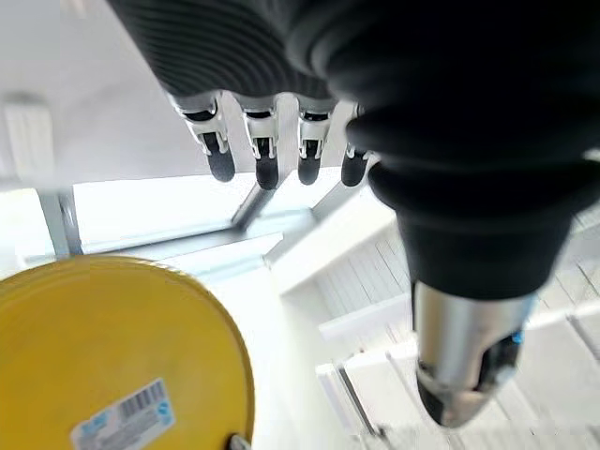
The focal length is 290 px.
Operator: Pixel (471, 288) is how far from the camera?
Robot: 6.6 cm.
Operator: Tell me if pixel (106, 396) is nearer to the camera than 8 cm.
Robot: No.
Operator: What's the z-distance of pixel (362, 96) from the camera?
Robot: 6.1 cm.
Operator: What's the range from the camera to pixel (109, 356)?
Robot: 17.4 cm.
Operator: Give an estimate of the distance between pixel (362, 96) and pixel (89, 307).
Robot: 18.4 cm.
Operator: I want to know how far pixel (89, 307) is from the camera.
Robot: 16.7 cm.
